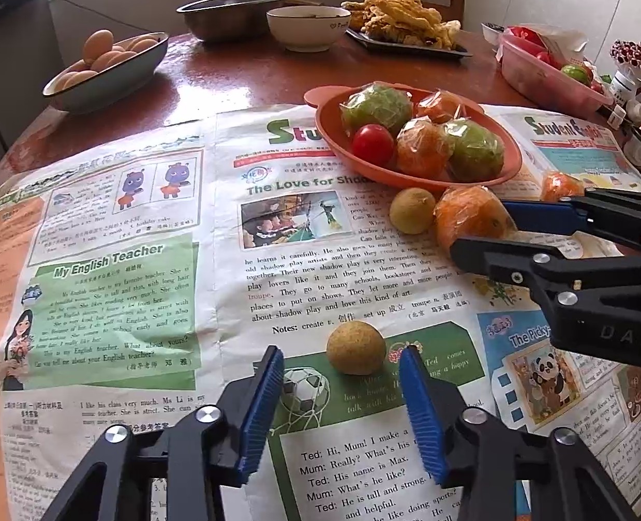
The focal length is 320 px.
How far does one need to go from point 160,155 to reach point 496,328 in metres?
0.251

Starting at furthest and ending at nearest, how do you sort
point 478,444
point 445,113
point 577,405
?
point 445,113 > point 577,405 > point 478,444

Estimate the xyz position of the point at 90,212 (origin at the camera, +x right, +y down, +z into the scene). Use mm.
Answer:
(-162, -36, 182)

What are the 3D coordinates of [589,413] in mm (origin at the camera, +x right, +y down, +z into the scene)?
(147, 82, 113)

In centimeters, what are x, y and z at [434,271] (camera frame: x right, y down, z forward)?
(6.1, 0.6, 16.4)

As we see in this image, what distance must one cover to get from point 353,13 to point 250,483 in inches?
25.50

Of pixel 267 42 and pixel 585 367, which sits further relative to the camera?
pixel 267 42

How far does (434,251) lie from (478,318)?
0.151 ft

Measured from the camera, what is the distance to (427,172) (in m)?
0.183

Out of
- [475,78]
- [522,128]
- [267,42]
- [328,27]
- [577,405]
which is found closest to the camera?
[577,405]

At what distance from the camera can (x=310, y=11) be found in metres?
0.376

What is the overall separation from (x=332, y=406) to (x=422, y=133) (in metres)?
0.158

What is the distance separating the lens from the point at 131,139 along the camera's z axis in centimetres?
22.6

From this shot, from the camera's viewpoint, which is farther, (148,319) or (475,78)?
(475,78)

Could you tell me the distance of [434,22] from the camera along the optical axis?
0.383m

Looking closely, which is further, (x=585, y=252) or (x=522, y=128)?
(x=522, y=128)

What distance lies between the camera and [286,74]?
1.033 feet

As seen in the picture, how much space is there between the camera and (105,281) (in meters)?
0.152

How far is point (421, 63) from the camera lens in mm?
372

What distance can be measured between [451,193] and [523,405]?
11.5 cm

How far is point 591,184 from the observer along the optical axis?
238 millimetres

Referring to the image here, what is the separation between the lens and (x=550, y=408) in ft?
0.387

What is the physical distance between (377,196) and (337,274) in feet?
0.214
